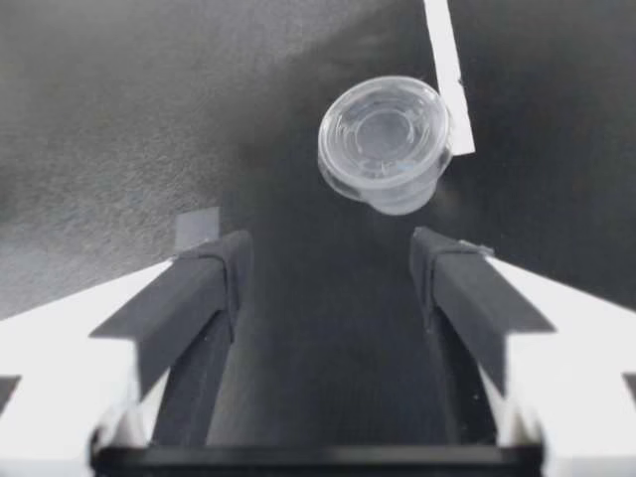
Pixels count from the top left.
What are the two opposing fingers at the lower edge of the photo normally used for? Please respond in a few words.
Grasping and holding objects

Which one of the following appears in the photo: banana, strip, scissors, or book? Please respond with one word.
Strip

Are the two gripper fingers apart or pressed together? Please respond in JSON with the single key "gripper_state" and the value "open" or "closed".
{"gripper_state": "open"}

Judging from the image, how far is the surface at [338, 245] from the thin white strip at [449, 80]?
78 millimeters

